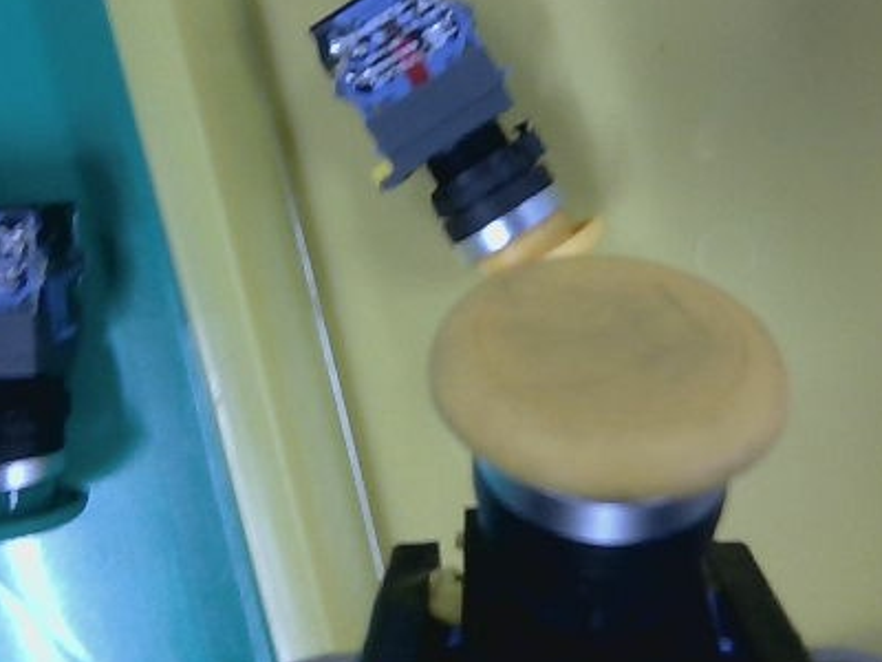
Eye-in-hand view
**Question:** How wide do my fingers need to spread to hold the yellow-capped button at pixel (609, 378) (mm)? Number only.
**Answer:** 44

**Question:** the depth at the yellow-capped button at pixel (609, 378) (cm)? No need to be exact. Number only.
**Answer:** 12

